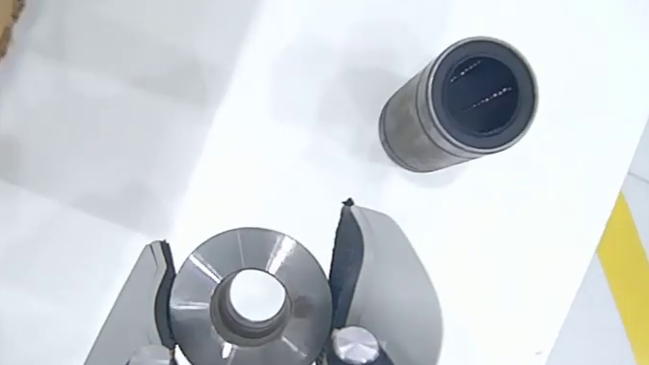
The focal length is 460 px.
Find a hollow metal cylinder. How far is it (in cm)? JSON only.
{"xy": [471, 102], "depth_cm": 24.0}
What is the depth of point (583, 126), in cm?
27.1
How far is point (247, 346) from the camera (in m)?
0.102
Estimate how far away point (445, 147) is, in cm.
20.4
